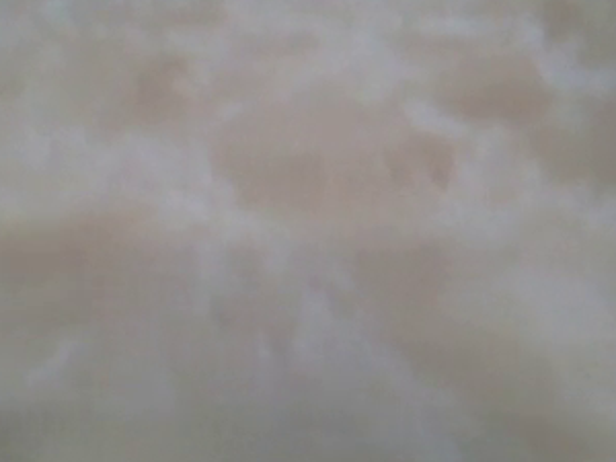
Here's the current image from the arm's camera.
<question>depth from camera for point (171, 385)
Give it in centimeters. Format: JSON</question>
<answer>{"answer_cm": 18}</answer>
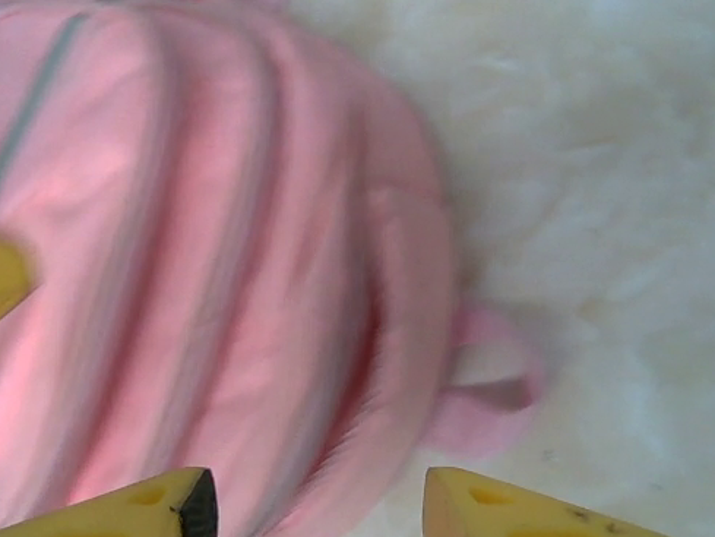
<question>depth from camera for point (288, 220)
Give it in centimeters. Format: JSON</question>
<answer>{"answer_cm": 21}</answer>
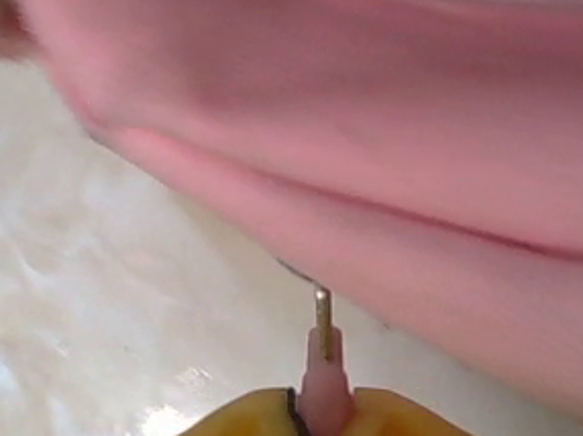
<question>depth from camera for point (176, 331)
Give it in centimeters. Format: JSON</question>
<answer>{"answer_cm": 17}</answer>
